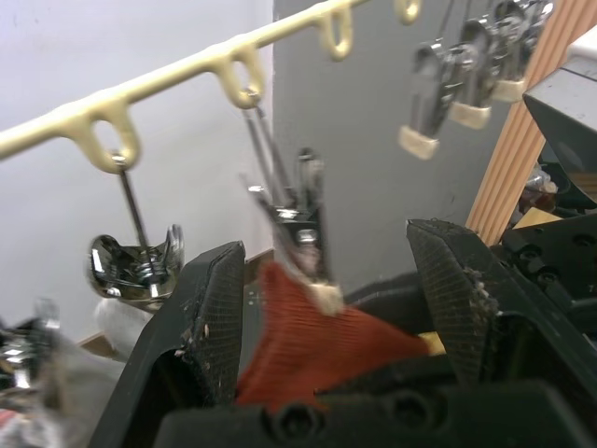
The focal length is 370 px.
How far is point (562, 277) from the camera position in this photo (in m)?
0.11

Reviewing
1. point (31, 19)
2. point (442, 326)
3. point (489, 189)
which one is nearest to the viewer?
point (442, 326)

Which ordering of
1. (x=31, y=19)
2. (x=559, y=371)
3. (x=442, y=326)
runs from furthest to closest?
(x=31, y=19)
(x=442, y=326)
(x=559, y=371)

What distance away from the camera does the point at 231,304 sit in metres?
0.09

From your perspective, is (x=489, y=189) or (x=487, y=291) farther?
(x=489, y=189)

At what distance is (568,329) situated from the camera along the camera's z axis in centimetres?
6.2

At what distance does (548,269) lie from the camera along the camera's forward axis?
0.11 m

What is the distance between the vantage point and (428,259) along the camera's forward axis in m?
0.09

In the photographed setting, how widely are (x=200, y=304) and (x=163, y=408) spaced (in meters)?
0.02

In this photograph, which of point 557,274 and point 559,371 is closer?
point 559,371

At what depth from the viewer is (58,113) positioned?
0.13m

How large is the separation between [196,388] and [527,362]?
6.0 cm

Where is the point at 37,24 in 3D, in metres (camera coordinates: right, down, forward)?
(-0.441, -0.329, 0.596)

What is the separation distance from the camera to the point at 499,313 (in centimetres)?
6.4

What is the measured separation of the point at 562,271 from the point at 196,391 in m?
0.10

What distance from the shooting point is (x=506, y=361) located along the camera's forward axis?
0.220 feet

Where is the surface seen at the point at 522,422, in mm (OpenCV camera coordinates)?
(30, 27, 50)

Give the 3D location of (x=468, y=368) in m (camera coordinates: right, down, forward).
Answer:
(0.033, 0.029, 0.074)

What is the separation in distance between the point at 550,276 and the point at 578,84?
54mm

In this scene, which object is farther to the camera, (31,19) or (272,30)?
(31,19)

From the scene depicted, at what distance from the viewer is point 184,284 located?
0.08 m
